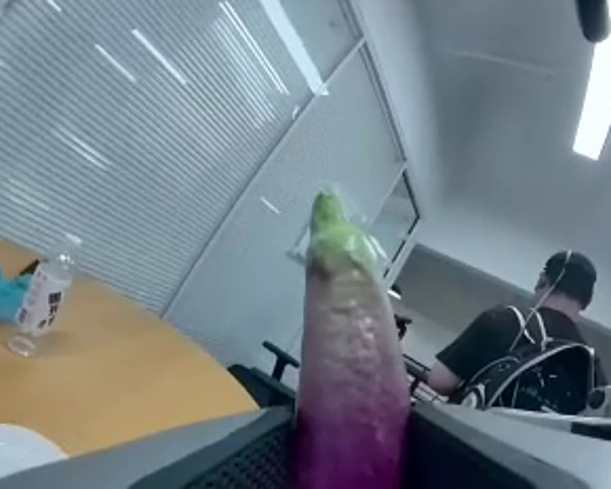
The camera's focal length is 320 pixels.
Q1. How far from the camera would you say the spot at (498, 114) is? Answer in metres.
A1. 2.30 m

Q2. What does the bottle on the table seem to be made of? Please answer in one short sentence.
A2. It seems to be made of clear plastic.

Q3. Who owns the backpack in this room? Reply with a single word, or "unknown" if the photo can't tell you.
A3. Unknown

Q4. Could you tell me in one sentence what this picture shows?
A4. A gripper holds a purple vegetable with a green top in an office-like room, with a bottle on a wooden-looking table and a person wearing a backpack in the background.

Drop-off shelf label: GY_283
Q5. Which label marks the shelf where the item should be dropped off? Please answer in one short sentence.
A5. The shelf label is GY_283.

